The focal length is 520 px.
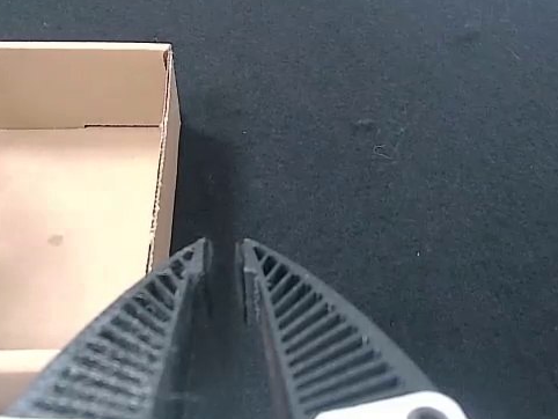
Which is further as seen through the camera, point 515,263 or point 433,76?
point 433,76

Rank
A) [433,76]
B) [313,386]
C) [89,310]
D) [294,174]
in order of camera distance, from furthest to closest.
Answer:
[433,76], [294,174], [89,310], [313,386]

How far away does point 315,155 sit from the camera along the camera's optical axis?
26.4 centimetres

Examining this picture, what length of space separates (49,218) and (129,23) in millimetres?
146

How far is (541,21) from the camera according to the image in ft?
1.09

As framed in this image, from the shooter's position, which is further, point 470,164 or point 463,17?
point 463,17

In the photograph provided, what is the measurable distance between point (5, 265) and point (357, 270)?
0.491 ft

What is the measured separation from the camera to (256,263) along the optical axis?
0.415 feet

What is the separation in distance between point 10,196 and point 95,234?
0.05m

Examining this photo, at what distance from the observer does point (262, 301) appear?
0.12 m

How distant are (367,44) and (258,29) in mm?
67

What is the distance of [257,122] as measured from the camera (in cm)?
27.5

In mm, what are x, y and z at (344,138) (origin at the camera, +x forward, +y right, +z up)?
(272, 34, 37)

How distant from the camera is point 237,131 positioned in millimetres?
271

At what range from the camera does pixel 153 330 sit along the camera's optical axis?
0.348ft

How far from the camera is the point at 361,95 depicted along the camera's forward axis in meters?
0.29

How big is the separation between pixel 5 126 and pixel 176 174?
0.09 meters

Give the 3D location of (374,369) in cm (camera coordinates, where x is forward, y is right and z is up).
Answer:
(9.6, 1.7, -2.9)

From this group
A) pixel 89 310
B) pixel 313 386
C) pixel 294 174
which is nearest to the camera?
pixel 313 386

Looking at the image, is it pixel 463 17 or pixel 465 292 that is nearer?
pixel 465 292

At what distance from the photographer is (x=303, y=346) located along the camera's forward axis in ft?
0.33

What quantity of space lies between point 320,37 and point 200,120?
98 mm

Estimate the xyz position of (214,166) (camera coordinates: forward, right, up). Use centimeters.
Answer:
(25.8, -3.2, 2.1)
